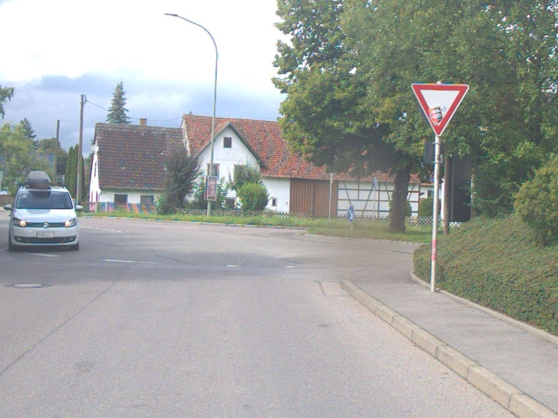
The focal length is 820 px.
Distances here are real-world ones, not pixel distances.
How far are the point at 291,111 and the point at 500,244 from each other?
19375mm

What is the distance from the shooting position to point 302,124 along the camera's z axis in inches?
1193

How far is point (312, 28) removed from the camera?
32.5 metres

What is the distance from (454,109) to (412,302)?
280 centimetres

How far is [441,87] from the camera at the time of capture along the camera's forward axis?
12248 millimetres

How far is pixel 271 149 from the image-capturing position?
230 feet

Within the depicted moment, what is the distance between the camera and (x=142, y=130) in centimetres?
6904

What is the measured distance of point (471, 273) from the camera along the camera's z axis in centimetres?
1119

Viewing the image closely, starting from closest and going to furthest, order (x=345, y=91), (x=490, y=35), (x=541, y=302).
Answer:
(x=541, y=302)
(x=490, y=35)
(x=345, y=91)

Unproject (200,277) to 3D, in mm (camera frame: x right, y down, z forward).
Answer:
(-1477, 1213, 15333)

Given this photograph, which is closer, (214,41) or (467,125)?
(467,125)

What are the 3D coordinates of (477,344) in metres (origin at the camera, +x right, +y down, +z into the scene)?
(1.93, 1.25, 8.04)

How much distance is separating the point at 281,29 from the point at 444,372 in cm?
2493

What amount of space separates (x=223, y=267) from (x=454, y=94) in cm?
705

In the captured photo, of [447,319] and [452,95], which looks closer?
[447,319]

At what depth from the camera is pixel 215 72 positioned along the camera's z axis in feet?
145

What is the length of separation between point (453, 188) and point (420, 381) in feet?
28.7

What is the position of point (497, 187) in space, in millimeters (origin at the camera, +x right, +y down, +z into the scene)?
(3706, -345, 14001)

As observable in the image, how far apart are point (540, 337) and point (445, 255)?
4.43 m

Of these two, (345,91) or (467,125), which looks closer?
(467,125)

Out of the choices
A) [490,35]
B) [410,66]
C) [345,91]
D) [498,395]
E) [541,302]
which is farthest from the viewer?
[345,91]

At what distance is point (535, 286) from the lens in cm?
886

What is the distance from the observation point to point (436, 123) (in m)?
12.2
